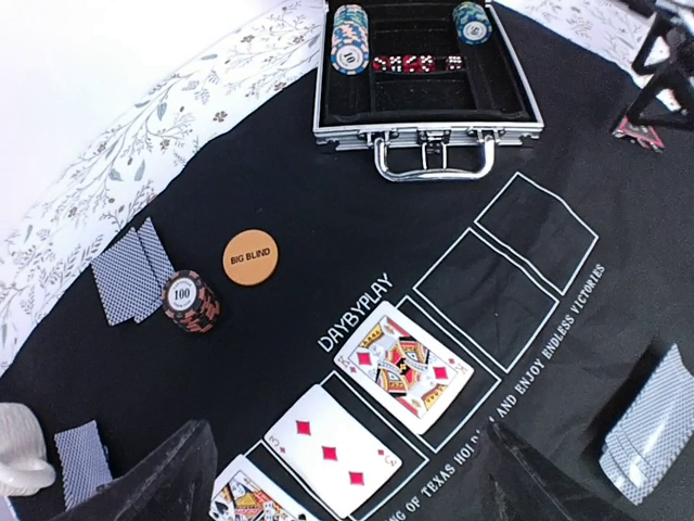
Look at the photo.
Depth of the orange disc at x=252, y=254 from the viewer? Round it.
roughly 30 cm
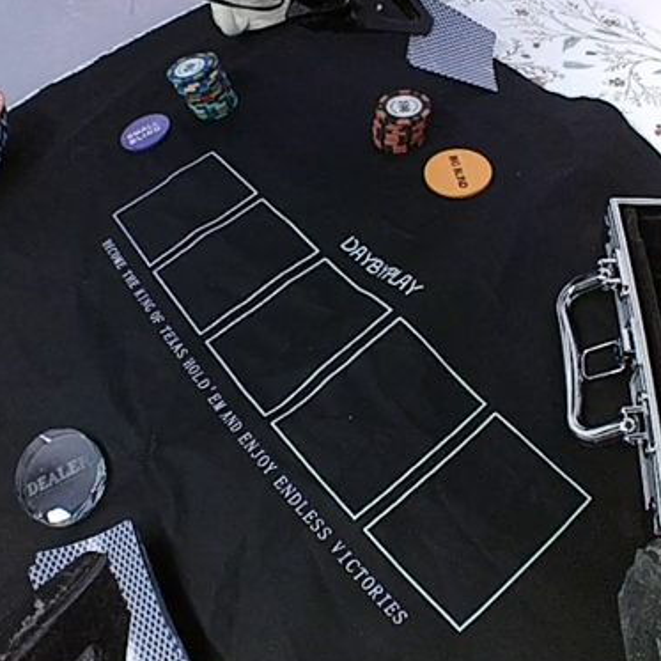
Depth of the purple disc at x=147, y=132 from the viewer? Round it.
roughly 49 cm
